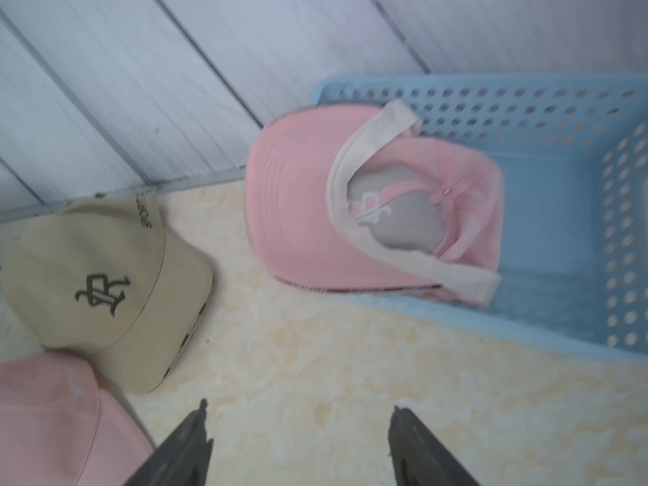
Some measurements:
fingertip plane to the blue basket at (575, 235) (centimeters):
16.9
end effector tip to the beige cap at (99, 285) distance (centimeters):
27.6
L/R of the blue basket at (575, 235) w.r.t. gripper:
right
